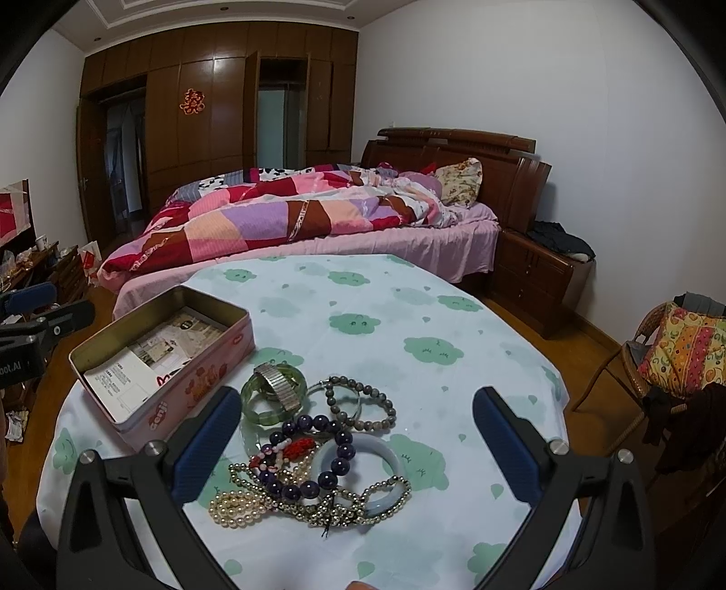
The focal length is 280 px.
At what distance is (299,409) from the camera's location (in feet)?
0.77

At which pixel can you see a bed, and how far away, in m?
[318,218], 1.077 m

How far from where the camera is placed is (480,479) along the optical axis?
178 millimetres

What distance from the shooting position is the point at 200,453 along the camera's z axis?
0.07m

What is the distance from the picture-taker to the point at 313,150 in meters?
3.06

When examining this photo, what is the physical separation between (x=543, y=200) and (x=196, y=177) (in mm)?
3427

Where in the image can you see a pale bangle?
(390, 459)

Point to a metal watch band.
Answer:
[282, 384]

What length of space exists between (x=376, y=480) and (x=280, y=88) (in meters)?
4.51

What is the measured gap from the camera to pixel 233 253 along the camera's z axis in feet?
3.00

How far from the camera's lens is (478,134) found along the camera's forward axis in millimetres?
1571

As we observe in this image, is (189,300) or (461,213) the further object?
(461,213)

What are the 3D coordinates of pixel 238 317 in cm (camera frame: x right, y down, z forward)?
(-13.9, 0.9, 31.5)

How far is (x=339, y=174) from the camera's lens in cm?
148.6

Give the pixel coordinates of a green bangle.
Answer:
(259,404)

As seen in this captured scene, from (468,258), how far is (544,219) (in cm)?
70.1

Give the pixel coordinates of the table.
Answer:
[409, 318]

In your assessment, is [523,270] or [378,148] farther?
[378,148]

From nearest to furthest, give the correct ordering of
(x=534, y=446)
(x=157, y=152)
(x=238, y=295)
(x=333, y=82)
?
(x=534, y=446)
(x=238, y=295)
(x=157, y=152)
(x=333, y=82)

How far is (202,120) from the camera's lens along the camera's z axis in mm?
2271

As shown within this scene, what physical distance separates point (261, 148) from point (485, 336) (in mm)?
4160

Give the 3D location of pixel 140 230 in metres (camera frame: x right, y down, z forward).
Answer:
(-2.986, -1.114, 2.929)

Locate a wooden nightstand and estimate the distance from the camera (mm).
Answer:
[536,272], 1280 mm
